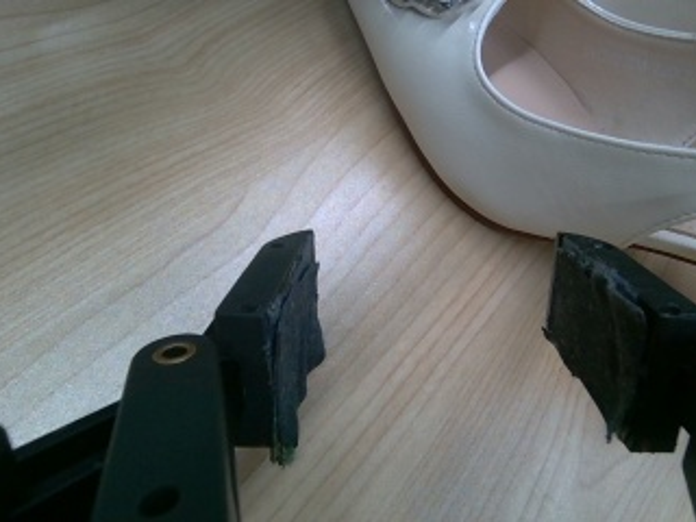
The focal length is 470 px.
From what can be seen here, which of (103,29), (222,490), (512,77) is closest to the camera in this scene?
(222,490)

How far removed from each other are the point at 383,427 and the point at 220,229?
71mm

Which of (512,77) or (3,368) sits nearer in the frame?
(3,368)

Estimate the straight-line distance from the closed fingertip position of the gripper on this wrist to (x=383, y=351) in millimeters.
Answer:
35

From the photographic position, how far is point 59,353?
117mm

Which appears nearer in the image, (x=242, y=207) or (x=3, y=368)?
(x=3, y=368)

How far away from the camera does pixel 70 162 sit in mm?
136

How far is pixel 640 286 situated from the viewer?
74 mm

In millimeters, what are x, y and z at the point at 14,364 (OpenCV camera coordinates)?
(-76, 24, 114)

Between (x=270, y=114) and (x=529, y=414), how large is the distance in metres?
0.124

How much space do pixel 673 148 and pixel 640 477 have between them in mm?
99

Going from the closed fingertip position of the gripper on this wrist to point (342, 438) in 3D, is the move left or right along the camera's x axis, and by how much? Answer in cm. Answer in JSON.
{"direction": "left", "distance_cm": 2.0}

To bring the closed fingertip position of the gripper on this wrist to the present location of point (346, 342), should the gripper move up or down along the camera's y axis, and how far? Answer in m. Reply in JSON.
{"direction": "down", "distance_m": 0.021}

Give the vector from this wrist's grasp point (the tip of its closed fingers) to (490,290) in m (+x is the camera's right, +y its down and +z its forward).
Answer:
(0.027, 0.008, 0.039)

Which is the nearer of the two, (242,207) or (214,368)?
(214,368)

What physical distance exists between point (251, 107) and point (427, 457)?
0.120 meters

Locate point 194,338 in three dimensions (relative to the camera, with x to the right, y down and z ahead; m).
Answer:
(-0.023, 0.012, 0.073)

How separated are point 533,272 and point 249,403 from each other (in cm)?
11.5

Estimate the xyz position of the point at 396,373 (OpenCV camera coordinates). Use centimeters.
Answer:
(1.4, 3.2, 13.3)

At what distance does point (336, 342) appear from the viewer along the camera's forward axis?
0.132m

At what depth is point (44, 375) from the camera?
115mm

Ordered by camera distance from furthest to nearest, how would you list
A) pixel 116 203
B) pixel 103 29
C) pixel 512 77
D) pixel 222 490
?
pixel 512 77 > pixel 103 29 > pixel 116 203 > pixel 222 490

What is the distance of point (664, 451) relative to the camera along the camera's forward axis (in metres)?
0.073

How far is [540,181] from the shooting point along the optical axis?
0.130 metres

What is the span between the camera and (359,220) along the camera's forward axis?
149 mm

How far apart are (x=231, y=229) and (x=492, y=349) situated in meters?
0.085

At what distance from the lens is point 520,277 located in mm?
154
